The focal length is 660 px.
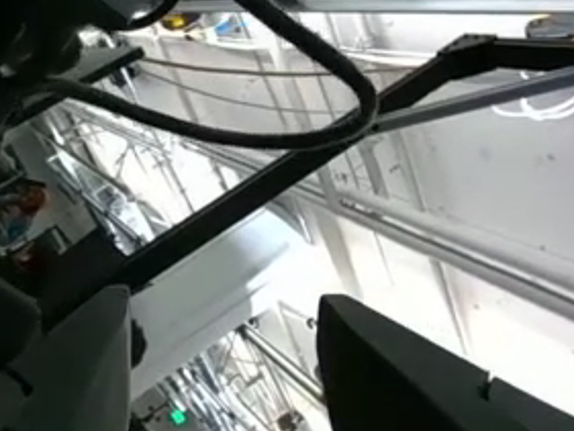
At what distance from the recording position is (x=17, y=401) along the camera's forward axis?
6.4cm

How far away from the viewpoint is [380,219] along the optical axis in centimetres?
371.8

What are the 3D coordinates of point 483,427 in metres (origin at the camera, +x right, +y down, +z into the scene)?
(0.019, 0.021, 0.069)

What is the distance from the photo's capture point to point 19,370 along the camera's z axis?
0.071 meters

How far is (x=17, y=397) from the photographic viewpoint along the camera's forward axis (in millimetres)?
65

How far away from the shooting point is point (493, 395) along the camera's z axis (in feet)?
0.249

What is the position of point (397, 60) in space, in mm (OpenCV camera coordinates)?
(482, -702, 3095)

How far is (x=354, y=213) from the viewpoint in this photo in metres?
3.863

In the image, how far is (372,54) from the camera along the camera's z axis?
126.12 inches

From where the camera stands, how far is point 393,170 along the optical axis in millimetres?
3633

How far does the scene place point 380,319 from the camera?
9.7 cm

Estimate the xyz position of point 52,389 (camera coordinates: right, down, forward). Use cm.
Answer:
(-2.5, 1.8, 6.7)
